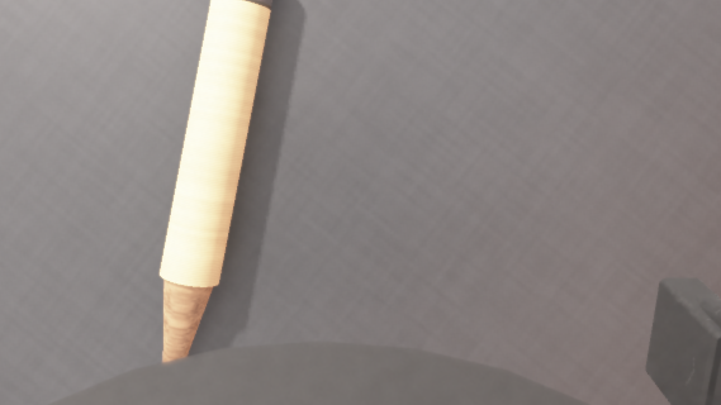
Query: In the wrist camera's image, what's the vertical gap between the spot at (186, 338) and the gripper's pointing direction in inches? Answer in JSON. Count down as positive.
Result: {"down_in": 1.7}
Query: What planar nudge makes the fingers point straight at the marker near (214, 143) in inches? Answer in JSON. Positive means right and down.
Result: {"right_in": -1.0, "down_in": -0.3}
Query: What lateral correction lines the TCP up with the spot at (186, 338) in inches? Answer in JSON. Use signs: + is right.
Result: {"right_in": -1.3}
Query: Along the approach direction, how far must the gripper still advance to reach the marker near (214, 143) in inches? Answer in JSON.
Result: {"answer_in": 2.8}
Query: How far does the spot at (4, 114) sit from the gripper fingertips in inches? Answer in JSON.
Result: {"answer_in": 4.8}
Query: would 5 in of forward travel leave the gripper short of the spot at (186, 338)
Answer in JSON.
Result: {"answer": false}
